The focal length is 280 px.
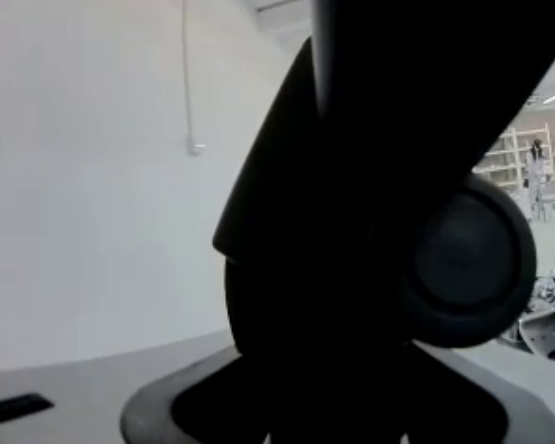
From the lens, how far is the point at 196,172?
56.96 inches

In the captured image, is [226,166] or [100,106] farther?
[226,166]

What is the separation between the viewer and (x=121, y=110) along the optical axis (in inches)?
40.92

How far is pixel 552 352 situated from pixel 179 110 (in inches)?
89.04

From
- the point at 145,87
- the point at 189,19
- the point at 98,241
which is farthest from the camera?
the point at 189,19

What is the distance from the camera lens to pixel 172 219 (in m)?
1.28

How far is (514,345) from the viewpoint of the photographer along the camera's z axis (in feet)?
3.91

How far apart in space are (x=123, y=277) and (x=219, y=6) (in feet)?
5.64

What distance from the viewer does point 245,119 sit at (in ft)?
6.34

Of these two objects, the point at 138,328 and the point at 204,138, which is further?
the point at 204,138

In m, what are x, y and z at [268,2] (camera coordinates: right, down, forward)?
(-0.164, -1.792, 1.987)

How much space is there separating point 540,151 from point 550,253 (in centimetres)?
254.6

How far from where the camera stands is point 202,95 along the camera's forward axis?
4.945 ft

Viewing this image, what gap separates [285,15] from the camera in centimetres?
204.7

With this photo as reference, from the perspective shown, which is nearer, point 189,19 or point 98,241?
point 98,241

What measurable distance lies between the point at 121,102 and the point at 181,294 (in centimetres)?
83.0

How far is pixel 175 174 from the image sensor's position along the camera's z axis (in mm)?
1317

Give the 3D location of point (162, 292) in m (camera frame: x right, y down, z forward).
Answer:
(-0.481, 0.294, 1.190)

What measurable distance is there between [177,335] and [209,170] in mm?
836

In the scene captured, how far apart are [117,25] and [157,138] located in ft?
1.64

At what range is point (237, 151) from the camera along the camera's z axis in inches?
71.74

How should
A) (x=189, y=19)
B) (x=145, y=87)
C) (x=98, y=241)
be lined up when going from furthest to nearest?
(x=189, y=19) → (x=145, y=87) → (x=98, y=241)

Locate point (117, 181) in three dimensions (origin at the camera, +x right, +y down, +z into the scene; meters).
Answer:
(-0.599, -0.137, 1.030)
